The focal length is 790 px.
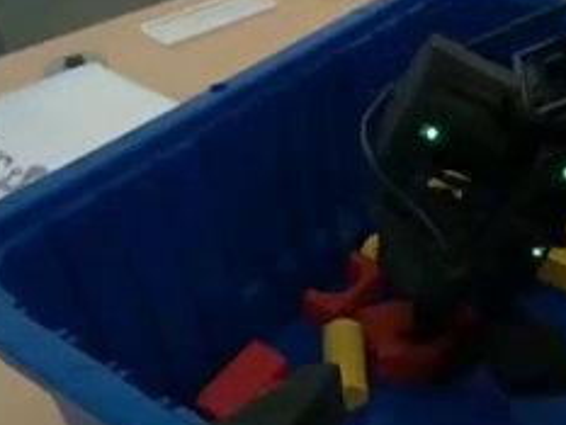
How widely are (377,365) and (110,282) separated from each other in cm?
19.4

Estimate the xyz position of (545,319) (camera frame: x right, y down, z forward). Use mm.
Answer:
(201, 82, 579)

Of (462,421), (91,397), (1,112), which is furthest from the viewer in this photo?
(1,112)

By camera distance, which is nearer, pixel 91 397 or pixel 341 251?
pixel 91 397

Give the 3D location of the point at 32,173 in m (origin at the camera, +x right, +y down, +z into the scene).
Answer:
(-0.232, -0.036, 0.840)

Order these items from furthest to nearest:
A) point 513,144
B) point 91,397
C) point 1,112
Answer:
point 1,112 → point 513,144 → point 91,397

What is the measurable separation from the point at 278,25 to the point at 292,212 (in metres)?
0.629

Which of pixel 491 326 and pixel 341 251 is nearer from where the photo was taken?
pixel 491 326

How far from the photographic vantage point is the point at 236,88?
48.6 cm

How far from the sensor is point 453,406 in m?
0.535

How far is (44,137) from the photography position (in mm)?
906

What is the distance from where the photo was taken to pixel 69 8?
3.058 meters

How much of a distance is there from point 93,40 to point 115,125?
30.1cm

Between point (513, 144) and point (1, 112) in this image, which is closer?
point (513, 144)

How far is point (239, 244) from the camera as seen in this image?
52.2cm

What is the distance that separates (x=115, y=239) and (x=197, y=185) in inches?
2.30

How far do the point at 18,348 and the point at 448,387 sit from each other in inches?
12.10

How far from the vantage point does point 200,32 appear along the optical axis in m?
1.137

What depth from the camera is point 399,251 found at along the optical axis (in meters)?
0.461

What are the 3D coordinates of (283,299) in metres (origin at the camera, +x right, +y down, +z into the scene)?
(0.002, 0.063, 0.576)

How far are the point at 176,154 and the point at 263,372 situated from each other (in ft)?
0.533

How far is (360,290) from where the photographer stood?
0.583 m

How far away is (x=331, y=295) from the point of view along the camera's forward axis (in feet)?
1.925
